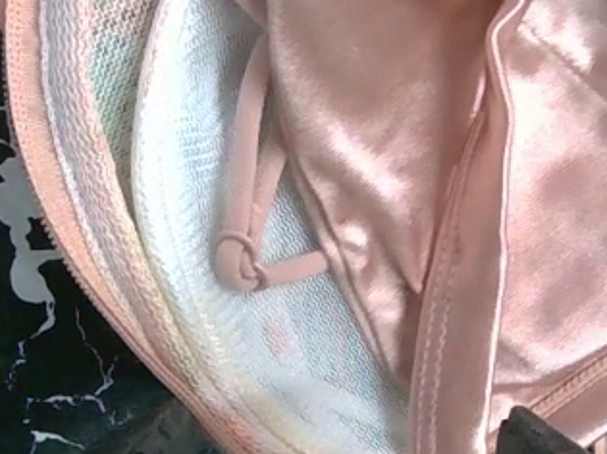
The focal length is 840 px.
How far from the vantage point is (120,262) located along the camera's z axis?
141mm

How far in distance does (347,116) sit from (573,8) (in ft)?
0.156

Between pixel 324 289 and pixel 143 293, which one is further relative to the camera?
pixel 324 289

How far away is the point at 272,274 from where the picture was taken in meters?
0.159

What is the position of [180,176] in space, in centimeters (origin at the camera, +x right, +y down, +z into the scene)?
(-2.1, -0.8, 14.6)

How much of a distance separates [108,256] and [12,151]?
34mm

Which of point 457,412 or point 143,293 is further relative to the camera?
point 457,412

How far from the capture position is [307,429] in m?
0.170

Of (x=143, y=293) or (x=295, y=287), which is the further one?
(x=295, y=287)

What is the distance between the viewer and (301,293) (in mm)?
165

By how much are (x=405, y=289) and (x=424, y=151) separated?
1.13 inches

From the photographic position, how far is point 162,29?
13.8 cm

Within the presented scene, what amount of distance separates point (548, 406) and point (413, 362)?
4.3cm

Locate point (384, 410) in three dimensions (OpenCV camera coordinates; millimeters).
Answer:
(18, 40, 179)

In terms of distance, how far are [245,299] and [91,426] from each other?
4.9 cm

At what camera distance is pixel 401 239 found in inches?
6.41

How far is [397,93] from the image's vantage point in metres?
0.155

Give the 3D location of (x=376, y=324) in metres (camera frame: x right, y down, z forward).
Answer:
(0.015, 0.020, 0.170)

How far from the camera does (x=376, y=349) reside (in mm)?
172

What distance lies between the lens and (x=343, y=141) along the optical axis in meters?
0.153

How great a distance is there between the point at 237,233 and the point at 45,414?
2.33 inches
